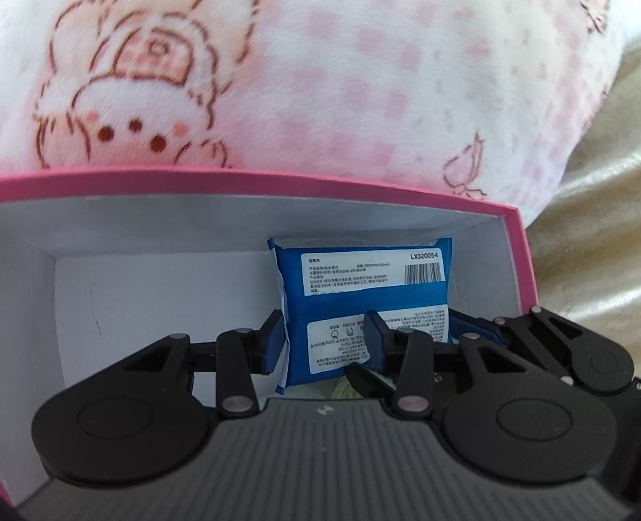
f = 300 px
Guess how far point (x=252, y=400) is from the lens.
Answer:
2.5 in
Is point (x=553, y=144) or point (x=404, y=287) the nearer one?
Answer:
Point (x=404, y=287)
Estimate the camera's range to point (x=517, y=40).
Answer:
5.1 in
